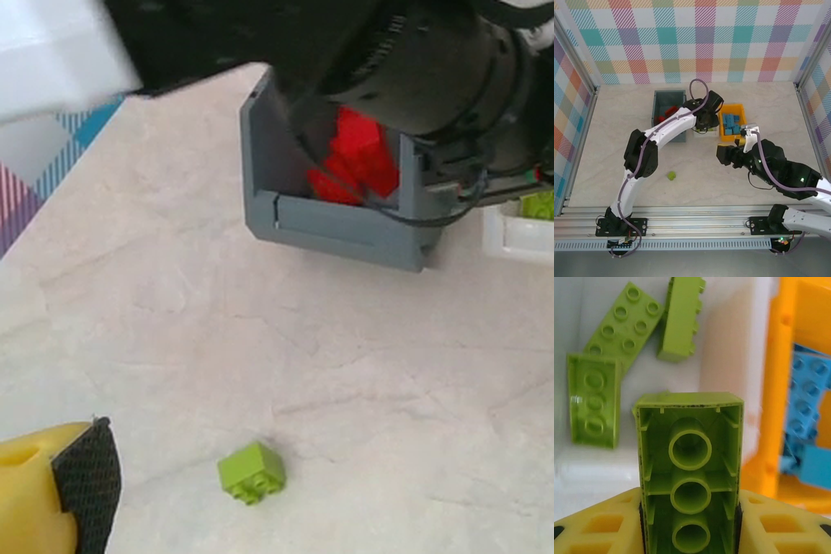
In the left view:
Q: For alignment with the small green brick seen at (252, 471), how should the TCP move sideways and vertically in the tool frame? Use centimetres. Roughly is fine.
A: Left 6 centimetres; down 25 centimetres.
